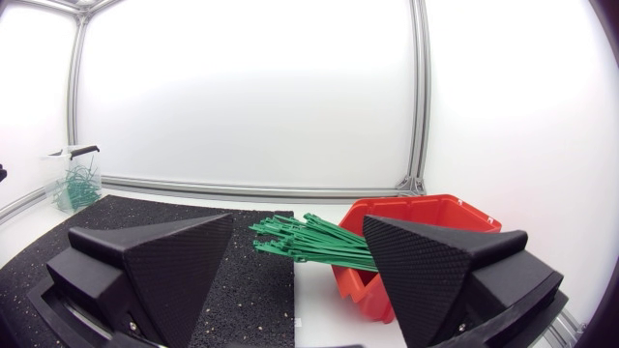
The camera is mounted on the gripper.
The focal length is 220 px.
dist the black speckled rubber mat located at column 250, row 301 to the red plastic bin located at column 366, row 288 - 151 mm.
